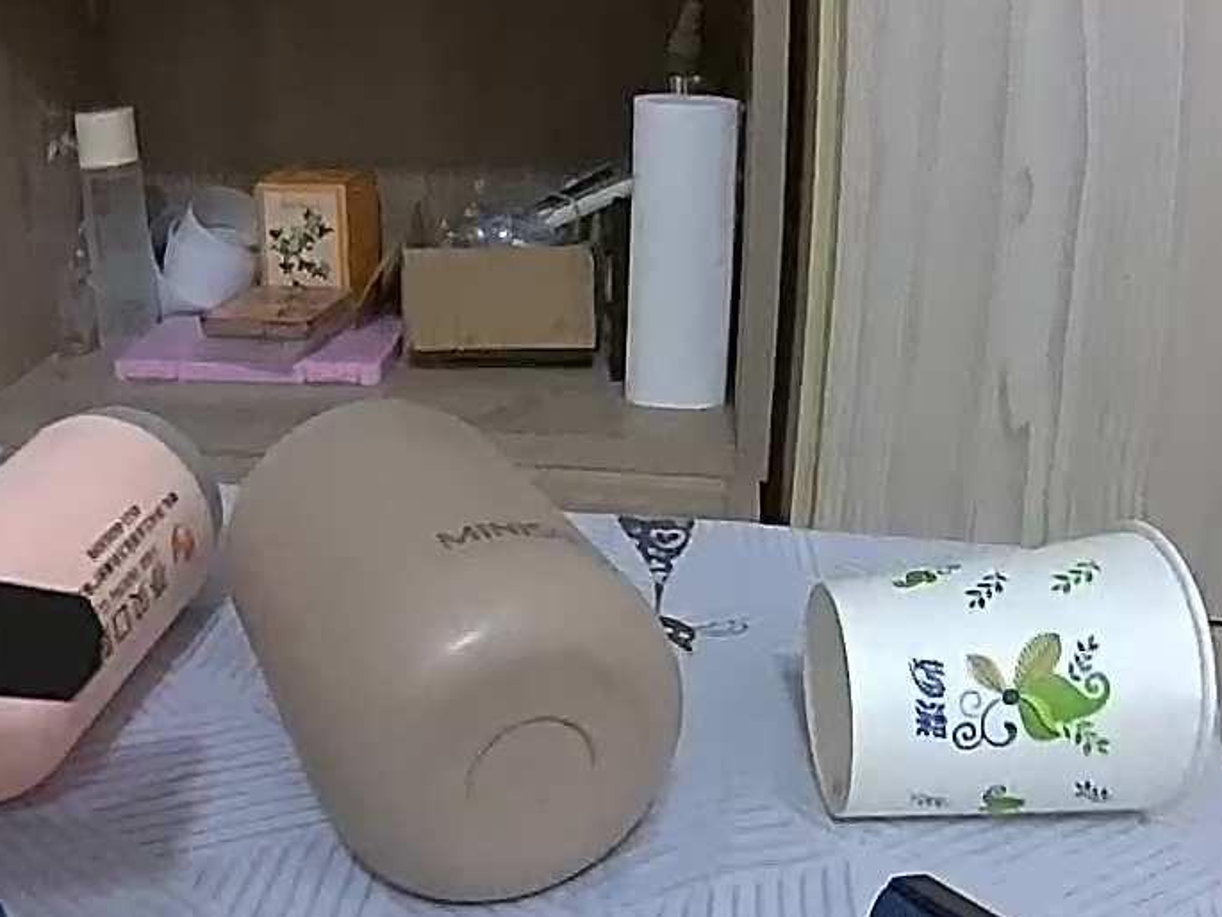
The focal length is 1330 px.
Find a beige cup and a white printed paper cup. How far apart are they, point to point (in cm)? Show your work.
Beige cup: at (473, 691), depth ~ 23.7 cm
White printed paper cup: at (980, 682), depth ~ 25.8 cm
Offset in the image plane ~ 10.6 cm
Depth offset = 25.8 - 23.7 = 2.1 cm
Total distance = sqrt(offset in the image plane**2 + depth offset**2) = sqrt(10.6**2 + 2.1**2) = 10.8 cm
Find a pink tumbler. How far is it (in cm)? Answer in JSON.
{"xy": [97, 505], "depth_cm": 31.7}
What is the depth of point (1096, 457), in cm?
59.8
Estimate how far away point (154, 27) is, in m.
0.910
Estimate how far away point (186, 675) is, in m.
0.350
